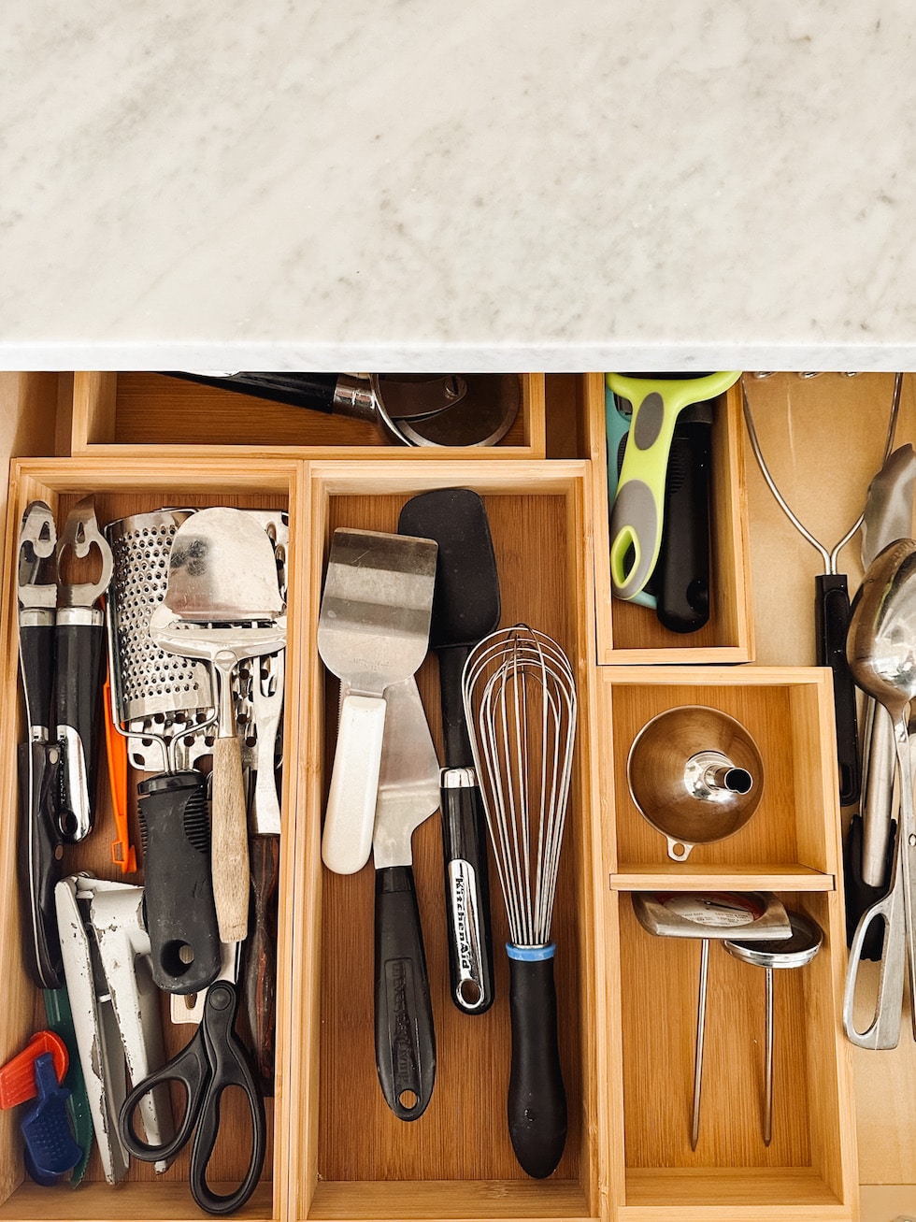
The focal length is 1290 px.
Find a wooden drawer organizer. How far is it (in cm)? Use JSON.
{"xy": [250, 424], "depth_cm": 68.2}
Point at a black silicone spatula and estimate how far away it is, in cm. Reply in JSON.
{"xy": [457, 777], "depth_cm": 63.2}
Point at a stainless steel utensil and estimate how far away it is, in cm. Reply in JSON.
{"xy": [525, 855], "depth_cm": 63.7}
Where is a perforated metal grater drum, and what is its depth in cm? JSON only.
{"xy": [160, 729], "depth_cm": 63.5}
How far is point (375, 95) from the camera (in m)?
0.370
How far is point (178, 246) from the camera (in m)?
0.365
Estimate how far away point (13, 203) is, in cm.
36.9
